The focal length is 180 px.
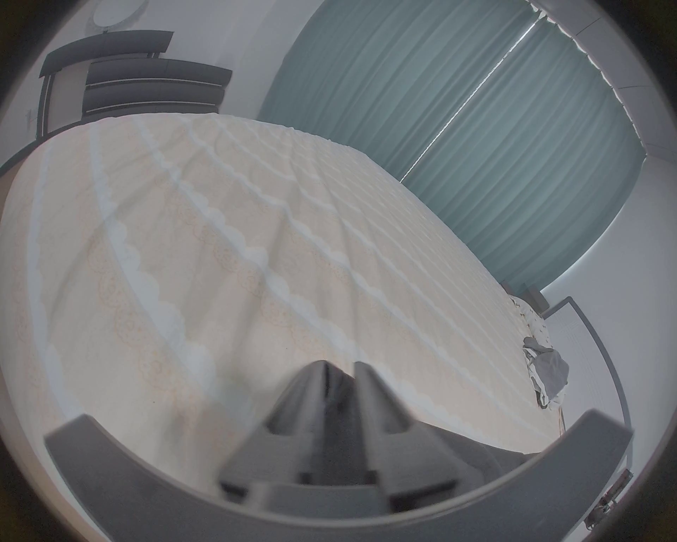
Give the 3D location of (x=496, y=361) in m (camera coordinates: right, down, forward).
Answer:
(0.326, 0.185, 0.278)

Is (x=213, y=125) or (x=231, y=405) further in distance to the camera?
(x=213, y=125)

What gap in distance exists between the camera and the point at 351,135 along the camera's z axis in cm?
135.3

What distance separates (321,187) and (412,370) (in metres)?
0.297

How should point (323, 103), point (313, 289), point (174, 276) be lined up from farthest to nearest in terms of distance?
1. point (323, 103)
2. point (313, 289)
3. point (174, 276)

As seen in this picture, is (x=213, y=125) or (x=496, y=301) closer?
(x=213, y=125)

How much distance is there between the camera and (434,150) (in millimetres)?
1136

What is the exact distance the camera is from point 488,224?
119.8cm

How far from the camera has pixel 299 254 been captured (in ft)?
0.554

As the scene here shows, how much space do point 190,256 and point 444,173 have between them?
1601 millimetres

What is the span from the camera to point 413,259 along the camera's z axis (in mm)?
320

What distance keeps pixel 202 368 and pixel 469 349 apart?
1.105ft

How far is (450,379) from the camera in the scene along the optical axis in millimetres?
175

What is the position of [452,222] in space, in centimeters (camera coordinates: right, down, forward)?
(94.5, -40.2, 133.1)

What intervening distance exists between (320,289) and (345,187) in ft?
0.949

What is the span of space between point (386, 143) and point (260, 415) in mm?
1684

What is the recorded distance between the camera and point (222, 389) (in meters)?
0.075

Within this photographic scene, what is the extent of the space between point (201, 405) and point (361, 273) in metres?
0.180

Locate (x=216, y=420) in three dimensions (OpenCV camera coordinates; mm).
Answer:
(-59, 72, 63)

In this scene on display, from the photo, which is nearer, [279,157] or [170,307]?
[170,307]

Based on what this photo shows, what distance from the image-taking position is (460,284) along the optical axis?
411 millimetres

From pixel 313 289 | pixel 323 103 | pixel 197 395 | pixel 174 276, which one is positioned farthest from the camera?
pixel 323 103

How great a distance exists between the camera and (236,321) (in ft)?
0.330
